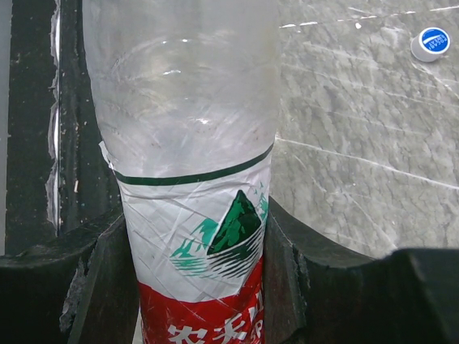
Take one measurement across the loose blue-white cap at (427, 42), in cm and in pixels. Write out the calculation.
Real span ≈ 2.9 cm
Edges: (419, 34), (441, 55)
Span in the image = √((441 - 419)² + (55 - 34)²) = 30 px
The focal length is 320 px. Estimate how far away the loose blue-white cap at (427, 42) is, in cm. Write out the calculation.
Distance from the camera = focal length · real span / span in the image = 320 · 2.9 / 30 = 30.9 cm
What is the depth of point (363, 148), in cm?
30.5
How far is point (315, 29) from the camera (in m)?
0.332
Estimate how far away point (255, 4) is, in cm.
8.2
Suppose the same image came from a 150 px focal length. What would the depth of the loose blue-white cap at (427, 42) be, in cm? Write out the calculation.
Distance from the camera = focal length · real span / span in the image = 150 · 2.9 / 30 = 14.5 cm
